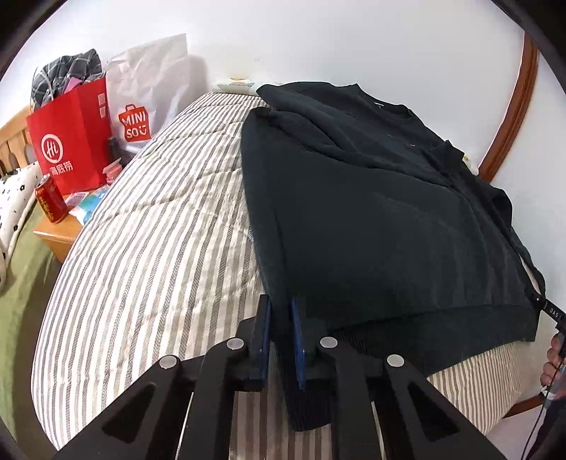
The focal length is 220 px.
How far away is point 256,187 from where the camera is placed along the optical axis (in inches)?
6.55

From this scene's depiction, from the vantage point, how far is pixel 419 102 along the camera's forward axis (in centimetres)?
41.7

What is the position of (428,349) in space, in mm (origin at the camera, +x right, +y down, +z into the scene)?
(111, 78, 120)

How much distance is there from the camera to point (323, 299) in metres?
0.135

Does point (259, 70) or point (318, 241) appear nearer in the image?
point (318, 241)

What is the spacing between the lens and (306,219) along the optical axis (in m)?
0.169

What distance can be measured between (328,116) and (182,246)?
25.5 centimetres

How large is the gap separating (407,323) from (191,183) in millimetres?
223

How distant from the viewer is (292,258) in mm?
148

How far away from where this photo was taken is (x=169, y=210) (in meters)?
0.168

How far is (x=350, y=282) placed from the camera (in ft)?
0.473

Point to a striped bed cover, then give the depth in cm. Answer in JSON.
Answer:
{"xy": [159, 248], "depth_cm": 14.3}

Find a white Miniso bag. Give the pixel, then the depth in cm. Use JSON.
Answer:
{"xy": [149, 92], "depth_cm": 31.6}

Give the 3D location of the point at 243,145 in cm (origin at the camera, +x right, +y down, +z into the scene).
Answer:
(-3.5, -9.6, 19.7)

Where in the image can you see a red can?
(51, 203)

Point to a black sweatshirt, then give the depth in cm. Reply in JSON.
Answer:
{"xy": [371, 219], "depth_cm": 18.0}

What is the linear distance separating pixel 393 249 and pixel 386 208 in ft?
0.160

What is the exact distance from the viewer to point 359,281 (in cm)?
14.5

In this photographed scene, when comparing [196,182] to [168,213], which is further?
[196,182]

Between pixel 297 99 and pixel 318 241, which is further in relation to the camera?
pixel 297 99

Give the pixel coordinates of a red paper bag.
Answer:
(71, 142)

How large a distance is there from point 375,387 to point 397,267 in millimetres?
116
